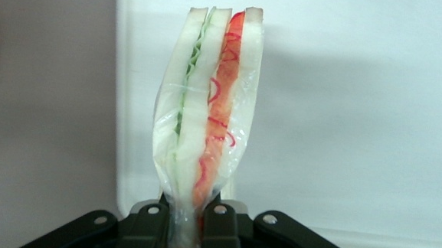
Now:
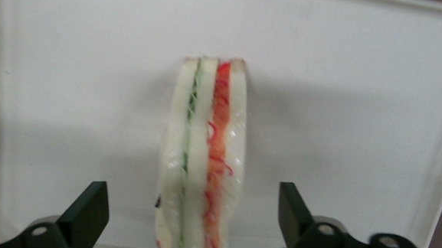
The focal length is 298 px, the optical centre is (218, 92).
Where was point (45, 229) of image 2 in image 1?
on the gripper
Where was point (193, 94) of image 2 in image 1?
moved
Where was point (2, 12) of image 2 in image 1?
[134, 19]
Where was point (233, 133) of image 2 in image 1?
moved
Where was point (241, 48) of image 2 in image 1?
[347, 42]
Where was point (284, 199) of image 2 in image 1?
on the gripper
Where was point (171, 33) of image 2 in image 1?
[283, 31]
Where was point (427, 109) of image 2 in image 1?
out of view
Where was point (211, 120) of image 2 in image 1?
moved
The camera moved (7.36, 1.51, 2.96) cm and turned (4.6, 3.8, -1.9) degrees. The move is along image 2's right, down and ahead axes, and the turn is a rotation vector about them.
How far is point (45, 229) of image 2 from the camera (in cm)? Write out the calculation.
Match in image 1: it moves with the camera, so can't triangulate
Estimated depth ~ 10.6 cm
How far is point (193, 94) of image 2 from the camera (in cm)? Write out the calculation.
Match in image 1: it moved, so can't triangulate
Estimated depth ~ 18.4 cm
